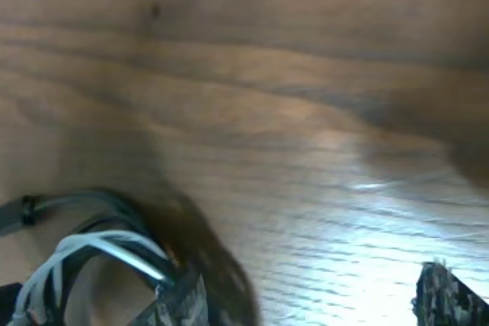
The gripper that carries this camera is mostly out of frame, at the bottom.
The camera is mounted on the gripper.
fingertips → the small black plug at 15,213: 18.8 centimetres
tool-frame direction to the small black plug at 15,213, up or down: down
